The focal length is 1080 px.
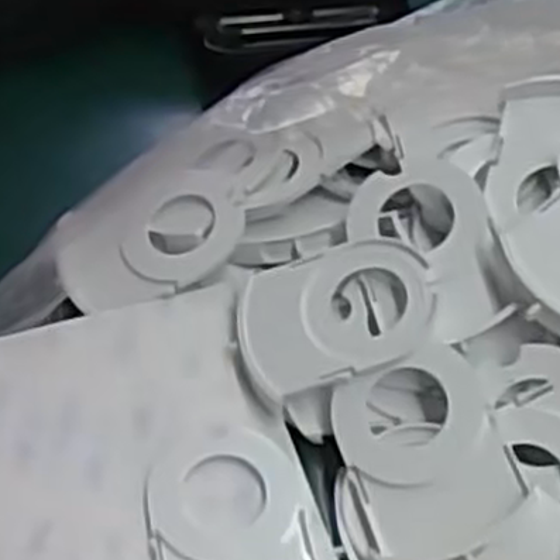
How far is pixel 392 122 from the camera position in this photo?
47.7 centimetres

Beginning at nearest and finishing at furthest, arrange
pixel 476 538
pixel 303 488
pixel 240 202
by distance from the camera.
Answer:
pixel 476 538 → pixel 303 488 → pixel 240 202

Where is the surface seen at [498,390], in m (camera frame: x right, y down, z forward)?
(0.077, 0.039, 0.396)

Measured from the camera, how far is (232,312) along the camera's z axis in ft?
1.47

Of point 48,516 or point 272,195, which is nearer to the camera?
point 48,516

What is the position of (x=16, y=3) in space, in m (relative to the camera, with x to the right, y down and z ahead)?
(-0.136, -0.143, 0.544)

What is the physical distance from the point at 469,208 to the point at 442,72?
7.0 cm

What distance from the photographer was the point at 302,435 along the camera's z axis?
0.41 metres

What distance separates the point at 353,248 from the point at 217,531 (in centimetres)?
12.1

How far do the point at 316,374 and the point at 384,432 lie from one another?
0.106 feet

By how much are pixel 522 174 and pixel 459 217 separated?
3.1 cm

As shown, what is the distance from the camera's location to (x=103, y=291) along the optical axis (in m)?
0.44

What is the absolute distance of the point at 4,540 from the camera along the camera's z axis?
0.38 meters

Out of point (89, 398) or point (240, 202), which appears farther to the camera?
point (240, 202)

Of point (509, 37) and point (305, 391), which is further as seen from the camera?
point (509, 37)

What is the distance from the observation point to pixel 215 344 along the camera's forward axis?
0.44m

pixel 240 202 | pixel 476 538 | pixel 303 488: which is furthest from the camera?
pixel 240 202

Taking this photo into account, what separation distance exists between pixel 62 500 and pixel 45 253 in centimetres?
10.6

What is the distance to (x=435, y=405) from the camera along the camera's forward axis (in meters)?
0.41

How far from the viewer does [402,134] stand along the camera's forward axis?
47.6 cm

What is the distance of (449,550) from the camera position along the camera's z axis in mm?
369

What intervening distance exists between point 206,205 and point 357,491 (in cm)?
13.8

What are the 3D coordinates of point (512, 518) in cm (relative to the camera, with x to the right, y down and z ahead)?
(7.5, 7.7, 36.7)
